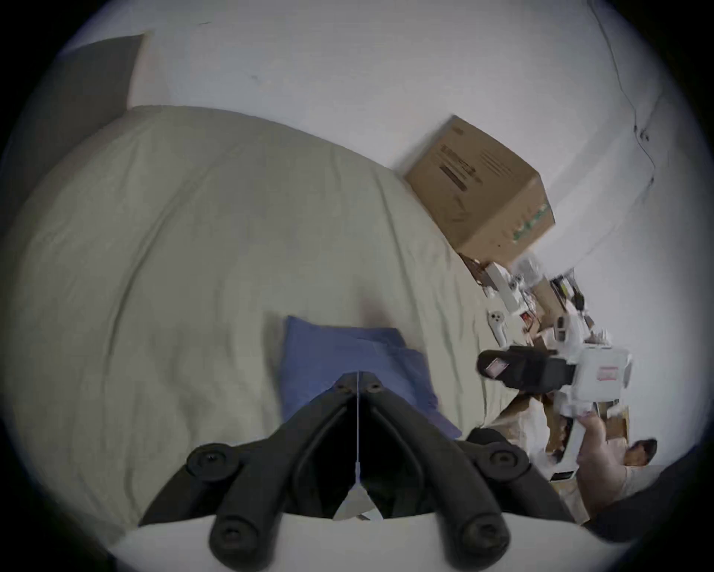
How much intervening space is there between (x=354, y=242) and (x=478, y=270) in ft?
2.371

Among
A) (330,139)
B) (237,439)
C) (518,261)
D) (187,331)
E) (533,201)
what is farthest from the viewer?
(518,261)

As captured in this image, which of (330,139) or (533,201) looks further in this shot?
(330,139)

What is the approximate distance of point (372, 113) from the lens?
30.54 inches

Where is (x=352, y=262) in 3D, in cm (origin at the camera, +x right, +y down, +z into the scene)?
(-1.0, -4.7, 40.3)

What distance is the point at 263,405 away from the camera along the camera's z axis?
0.190m

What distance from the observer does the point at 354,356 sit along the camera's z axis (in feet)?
0.927

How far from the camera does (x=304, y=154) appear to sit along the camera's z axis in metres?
0.603

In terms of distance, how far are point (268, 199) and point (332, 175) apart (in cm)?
29.4

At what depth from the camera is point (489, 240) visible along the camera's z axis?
2.662 ft

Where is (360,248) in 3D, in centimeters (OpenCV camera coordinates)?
(0.6, -8.3, 44.5)

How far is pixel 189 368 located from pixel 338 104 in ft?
3.443

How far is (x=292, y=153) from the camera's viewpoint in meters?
0.565

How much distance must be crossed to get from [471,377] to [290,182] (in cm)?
61.9

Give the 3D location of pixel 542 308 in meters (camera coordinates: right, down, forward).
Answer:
(1.430, 0.163, 1.228)

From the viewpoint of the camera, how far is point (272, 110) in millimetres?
653

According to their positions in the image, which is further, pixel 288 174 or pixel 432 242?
pixel 432 242

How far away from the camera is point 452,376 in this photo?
37.0 cm

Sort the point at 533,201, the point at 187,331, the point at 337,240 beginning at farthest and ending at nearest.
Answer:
the point at 533,201 → the point at 337,240 → the point at 187,331

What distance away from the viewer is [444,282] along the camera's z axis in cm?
58.2

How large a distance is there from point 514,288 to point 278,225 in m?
1.061

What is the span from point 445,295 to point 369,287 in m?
0.261
